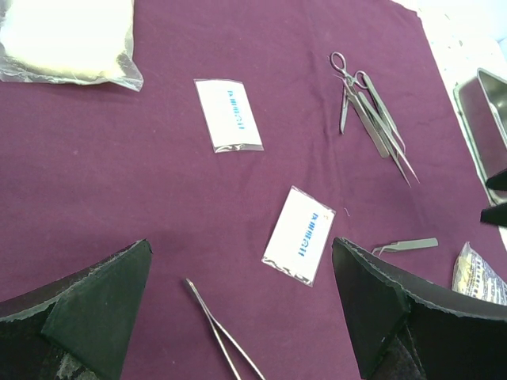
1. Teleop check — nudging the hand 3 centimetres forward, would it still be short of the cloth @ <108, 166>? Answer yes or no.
yes
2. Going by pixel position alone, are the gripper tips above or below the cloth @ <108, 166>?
below
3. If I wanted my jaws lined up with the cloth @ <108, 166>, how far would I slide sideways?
left: 9.3 centimetres
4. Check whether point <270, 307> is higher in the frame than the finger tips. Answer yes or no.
no
